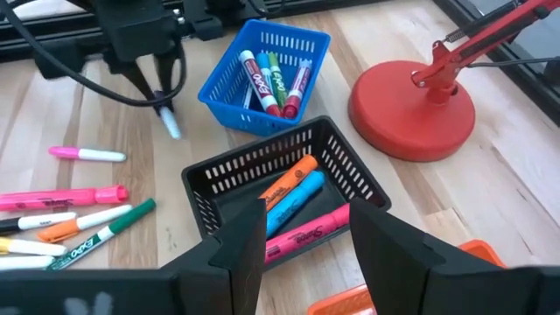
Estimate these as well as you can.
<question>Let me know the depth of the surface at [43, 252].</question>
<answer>about 27cm</answer>
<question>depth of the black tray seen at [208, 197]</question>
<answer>about 29cm</answer>
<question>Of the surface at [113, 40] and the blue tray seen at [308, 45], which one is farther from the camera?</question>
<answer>the blue tray seen at [308, 45]</answer>
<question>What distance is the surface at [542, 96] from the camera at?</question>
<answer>about 36cm</answer>
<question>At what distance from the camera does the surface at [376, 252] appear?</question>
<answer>about 8cm</answer>
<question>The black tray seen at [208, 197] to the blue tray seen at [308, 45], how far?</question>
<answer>about 23cm</answer>
